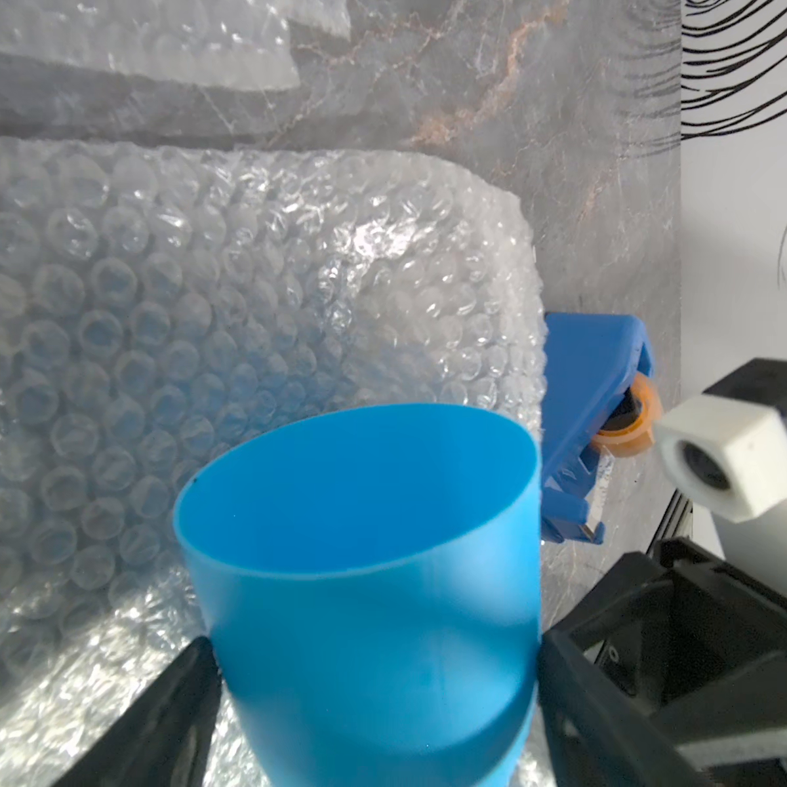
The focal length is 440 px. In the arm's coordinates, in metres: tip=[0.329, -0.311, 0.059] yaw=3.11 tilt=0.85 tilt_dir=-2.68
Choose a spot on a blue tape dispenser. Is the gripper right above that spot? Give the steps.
Blue tape dispenser: at (593, 403)
Where the gripper would land: (374, 647)
Offset right in the picture ≈ 0.165 m
Offset up in the picture ≈ 0.034 m
Picture right, in the arm's axes = (cos(yaw), sin(yaw)) = (cos(3.11), sin(3.11)) = (-1.000, 0.032)
Picture up, in the arm's axes = (-sin(yaw), cos(yaw)) = (-0.032, -1.000)
Move = offset right × picture right + offset up × picture up = 0.165 × (-1.000, 0.032) + 0.034 × (-0.032, -1.000) = (-0.166, -0.029) m
Goal = tip + move = (0.329, -0.311) + (-0.166, -0.029) = (0.163, -0.340) m
Length of the move = √((-0.166)² + (-0.029)²) = 0.169 m
Lined up (within 0.02 m)? 0.169 ≥ 0.02, so no
